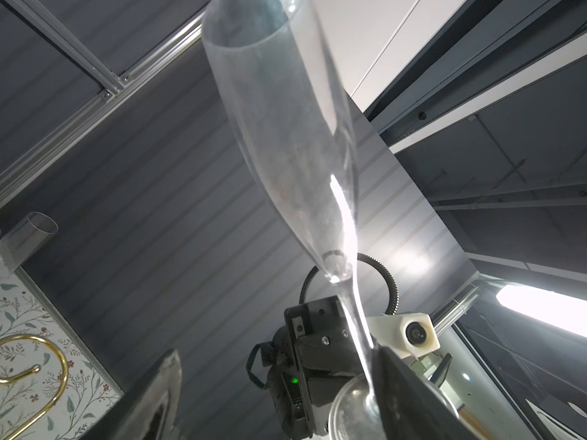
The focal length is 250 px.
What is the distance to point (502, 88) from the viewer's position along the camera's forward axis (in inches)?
59.59

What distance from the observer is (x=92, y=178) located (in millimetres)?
628

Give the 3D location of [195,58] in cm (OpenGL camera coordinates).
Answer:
(-27.1, 41.6, -66.0)

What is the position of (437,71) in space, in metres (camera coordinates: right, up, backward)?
(1.316, 1.285, -2.383)

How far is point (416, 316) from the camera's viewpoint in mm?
257

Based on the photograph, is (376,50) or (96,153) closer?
(96,153)

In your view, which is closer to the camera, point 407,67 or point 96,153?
point 96,153

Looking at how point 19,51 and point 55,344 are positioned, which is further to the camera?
point 55,344

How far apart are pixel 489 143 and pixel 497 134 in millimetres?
129

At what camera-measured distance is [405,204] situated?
0.731 metres

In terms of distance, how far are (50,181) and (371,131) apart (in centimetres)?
88.7

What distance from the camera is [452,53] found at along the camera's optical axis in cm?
217.6

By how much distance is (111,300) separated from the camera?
0.634 m

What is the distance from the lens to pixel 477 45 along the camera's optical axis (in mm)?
1998

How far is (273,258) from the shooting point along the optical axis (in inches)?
26.98

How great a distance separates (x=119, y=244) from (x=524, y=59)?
282.1 centimetres

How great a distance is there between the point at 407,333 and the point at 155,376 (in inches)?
9.69
